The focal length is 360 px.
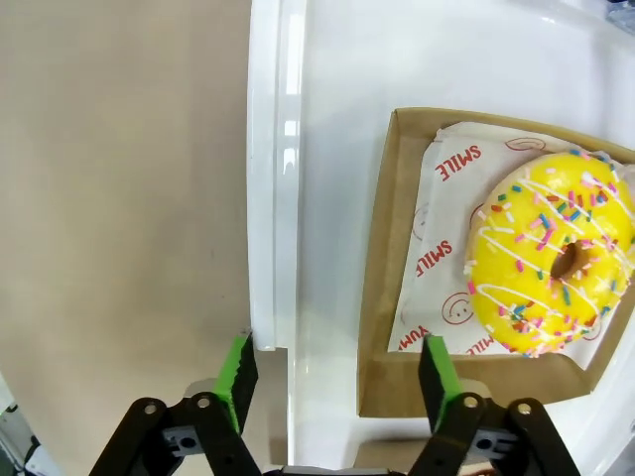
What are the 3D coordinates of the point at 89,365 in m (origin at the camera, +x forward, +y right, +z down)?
(0.196, -0.155, 0.080)

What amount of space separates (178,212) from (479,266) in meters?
0.133

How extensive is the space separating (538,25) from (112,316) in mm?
263

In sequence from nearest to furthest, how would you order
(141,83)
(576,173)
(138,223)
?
(576,173)
(141,83)
(138,223)

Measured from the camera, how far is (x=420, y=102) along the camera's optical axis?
0.136 meters

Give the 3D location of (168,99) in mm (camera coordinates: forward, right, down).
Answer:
(138, -67, -64)

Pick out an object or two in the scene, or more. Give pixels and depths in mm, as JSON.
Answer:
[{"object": "cardboard boat", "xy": [382, 297], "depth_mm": 164}, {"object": "yellow sprinkled donut", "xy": [551, 254], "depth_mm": 121}]

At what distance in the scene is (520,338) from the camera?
13.6 centimetres

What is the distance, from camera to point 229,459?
7.7 centimetres

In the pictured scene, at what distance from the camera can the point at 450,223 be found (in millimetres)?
154

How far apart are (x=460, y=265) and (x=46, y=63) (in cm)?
23.4

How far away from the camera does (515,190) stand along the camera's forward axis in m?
0.124

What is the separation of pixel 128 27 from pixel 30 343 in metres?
0.223

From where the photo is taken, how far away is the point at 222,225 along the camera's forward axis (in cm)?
15.9

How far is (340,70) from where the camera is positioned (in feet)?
0.427

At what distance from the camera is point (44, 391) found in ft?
0.696

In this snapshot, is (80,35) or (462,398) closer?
(462,398)

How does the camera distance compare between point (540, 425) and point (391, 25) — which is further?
point (391, 25)
